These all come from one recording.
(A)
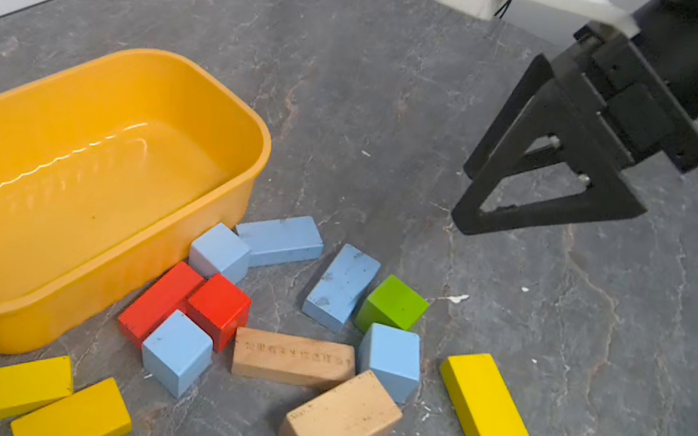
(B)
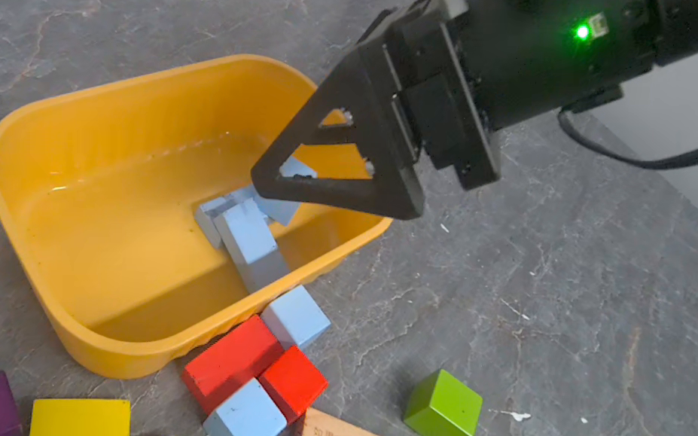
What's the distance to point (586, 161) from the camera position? 64.3 cm
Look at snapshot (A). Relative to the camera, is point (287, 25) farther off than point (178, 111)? Yep
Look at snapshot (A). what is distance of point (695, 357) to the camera 42.2 cm
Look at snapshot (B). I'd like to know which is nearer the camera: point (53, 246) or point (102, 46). Point (53, 246)
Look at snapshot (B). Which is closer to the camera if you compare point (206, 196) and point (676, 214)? Point (206, 196)
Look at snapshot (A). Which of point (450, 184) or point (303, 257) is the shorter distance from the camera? Point (303, 257)
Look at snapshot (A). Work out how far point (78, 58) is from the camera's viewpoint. 46.6 cm
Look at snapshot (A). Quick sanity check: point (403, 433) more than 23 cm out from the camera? Yep
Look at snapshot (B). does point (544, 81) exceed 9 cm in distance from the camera Yep
